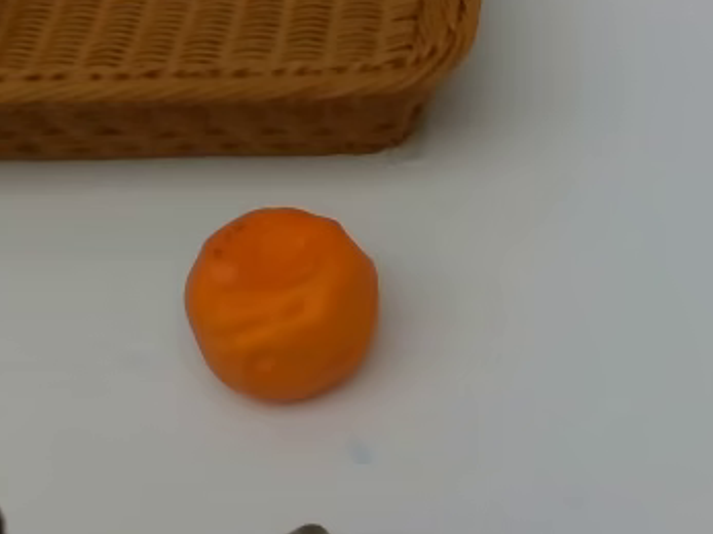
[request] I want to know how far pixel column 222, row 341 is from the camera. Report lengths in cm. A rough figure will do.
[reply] ~43 cm
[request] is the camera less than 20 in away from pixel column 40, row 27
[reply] nope
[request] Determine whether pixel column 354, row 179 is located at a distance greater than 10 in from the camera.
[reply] yep
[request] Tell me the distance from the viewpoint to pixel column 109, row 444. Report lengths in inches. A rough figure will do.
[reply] ~18 in
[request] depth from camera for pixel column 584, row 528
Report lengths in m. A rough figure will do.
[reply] ~0.42 m
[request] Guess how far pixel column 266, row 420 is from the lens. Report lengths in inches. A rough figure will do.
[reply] ~18 in
